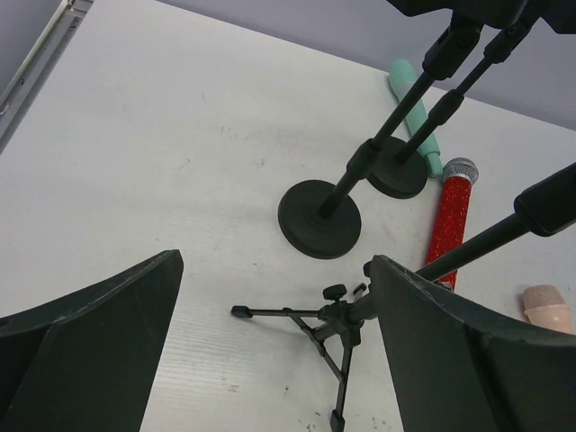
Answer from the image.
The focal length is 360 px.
**Question:** Which has the lower depth value, the point at <400, 308> or the point at <201, 169>?
**Answer:** Comparing the point at <400, 308> with the point at <201, 169>, the nearer to the camera is the point at <400, 308>.

**Question:** Estimate how far from the lens the point at <143, 207> is. Round it.
**Answer:** The estimated depth of the point at <143, 207> from the camera is 40 cm.

**Question:** Work out how far the point at <486, 163> is from the camera's viewpoint. Round it.
**Answer:** The range from the camera to the point at <486, 163> is 61 cm.

**Question:** depth check: the point at <393, 414> beyond the point at <424, 281>?
**Answer:** yes

